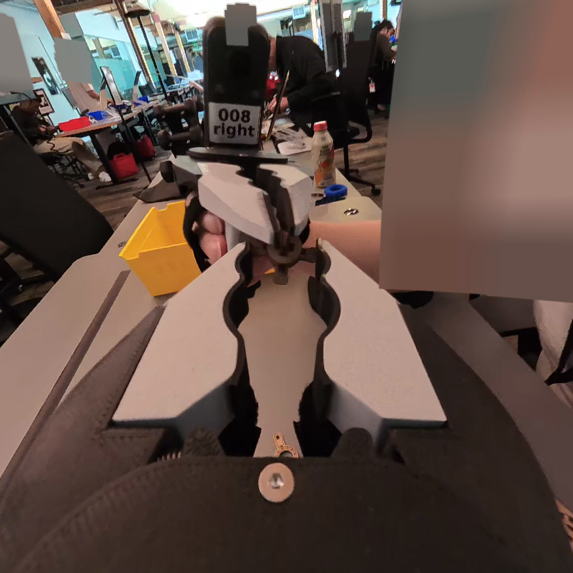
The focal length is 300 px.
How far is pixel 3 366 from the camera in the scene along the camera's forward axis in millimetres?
496

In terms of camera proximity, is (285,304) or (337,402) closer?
(337,402)

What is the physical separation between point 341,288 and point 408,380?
3.7 centimetres

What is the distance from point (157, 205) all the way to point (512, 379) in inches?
42.65

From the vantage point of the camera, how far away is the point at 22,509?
0.173ft

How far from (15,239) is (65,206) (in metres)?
0.286

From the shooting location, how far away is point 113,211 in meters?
3.157

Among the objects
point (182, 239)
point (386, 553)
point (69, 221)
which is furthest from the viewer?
point (69, 221)

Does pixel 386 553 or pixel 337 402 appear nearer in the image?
pixel 386 553

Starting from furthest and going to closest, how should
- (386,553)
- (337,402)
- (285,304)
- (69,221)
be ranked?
(69,221) > (285,304) > (337,402) > (386,553)

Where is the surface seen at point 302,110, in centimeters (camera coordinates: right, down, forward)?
(10.9, -115.0, 191.9)

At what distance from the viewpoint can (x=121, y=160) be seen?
13.097 feet

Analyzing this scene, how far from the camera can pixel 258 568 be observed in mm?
44

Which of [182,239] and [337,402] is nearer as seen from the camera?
[337,402]

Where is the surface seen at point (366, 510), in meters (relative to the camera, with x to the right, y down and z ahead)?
(0.012, 0.034, 0.049)

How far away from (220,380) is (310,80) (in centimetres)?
216.9

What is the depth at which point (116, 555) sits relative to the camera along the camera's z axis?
4.5cm

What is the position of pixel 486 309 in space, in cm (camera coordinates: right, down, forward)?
(34.7, 3.8, 52.7)

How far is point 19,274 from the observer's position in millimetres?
2353

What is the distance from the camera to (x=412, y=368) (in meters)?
0.075

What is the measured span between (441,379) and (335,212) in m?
0.687

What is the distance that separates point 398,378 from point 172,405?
0.051 meters

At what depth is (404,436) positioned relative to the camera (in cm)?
6.2
